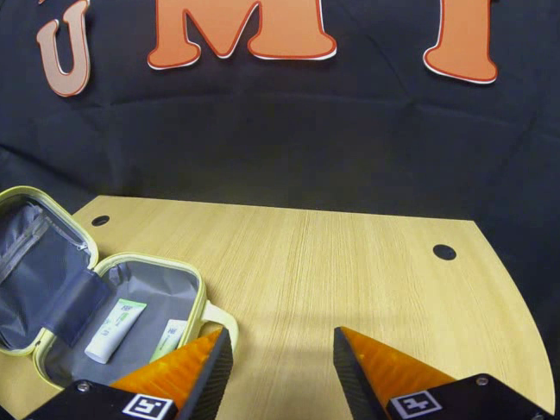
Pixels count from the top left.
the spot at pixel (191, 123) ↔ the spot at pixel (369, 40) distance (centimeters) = 37.9
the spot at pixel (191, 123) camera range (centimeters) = 51.8
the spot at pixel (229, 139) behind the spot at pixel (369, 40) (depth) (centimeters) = 18.1
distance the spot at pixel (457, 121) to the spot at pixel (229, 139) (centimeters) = 43.7
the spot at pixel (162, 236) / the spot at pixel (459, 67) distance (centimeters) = 68.2
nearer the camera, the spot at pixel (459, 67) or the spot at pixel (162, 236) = spot at pixel (459, 67)
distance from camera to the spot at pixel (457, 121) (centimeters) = 40.3
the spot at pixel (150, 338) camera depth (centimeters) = 32.2
